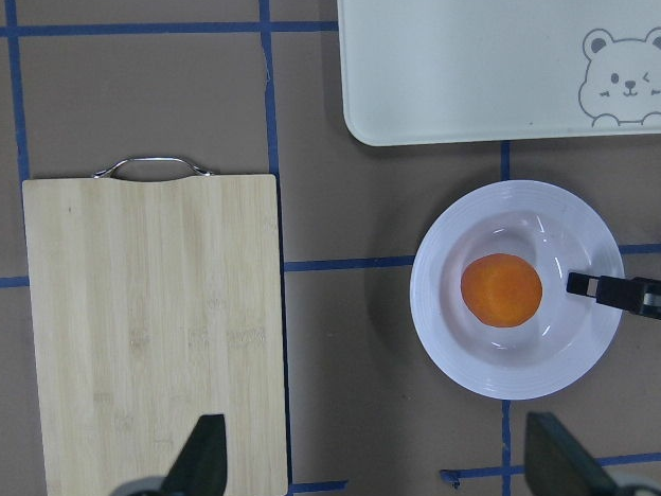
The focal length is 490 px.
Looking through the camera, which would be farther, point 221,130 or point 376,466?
point 376,466

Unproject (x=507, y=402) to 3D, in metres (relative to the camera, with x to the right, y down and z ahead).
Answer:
(0.195, 0.169, 0.537)

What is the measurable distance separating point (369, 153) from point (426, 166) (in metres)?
0.062

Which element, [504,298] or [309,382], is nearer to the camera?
[504,298]

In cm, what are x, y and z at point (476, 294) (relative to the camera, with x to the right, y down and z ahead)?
(14.6, 4.6, 49.3)

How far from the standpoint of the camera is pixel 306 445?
52.3 centimetres

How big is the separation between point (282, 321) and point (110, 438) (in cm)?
20.9

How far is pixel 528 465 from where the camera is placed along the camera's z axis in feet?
0.474

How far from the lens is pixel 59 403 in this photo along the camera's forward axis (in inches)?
19.39

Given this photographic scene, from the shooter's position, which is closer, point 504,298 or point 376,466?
point 504,298

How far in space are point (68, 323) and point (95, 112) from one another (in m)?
0.210

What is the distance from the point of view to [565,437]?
12.8 centimetres

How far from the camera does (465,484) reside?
0.540m

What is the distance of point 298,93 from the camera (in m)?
0.495

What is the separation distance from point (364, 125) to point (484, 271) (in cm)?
19.1

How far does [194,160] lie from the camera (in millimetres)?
493

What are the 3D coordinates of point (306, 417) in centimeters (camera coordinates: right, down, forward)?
(-2.5, 17.9, 52.1)

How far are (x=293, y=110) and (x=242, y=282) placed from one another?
181 millimetres

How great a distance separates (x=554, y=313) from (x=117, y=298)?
0.455 m

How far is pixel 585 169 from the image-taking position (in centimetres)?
52.3

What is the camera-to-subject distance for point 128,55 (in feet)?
1.579
